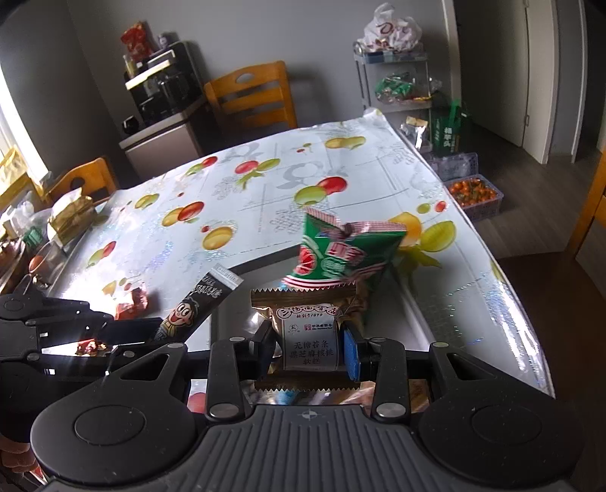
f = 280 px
Measured in 3D, the distance from the point at (139, 299) to the point at (478, 214) is 150.6cm.
The depth of the point at (519, 95) is 146.7cm.
From the viewpoint of this photo, the point at (500, 454) is 3.5cm away.
The depth of the point at (161, 262) exceeds that of the point at (320, 366) by 30.3cm.
The scene depth at the point at (139, 299) is 35.1cm.
